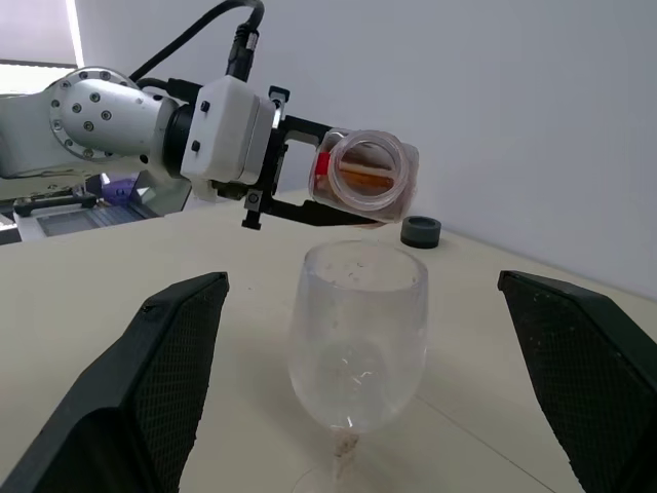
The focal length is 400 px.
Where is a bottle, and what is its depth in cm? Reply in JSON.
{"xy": [363, 174], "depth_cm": 21.0}
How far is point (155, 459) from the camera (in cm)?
6.2
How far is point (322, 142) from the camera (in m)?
0.220
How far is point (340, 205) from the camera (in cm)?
21.8
